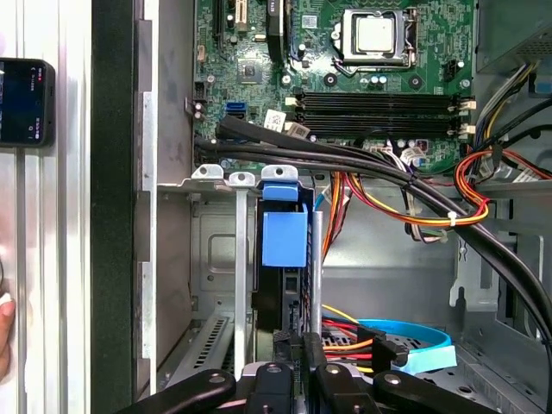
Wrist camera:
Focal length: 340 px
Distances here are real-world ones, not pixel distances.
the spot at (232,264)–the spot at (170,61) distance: 18 centimeters
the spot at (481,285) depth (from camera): 26 centimeters
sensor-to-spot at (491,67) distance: 30 centimeters
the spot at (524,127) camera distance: 31 centimeters
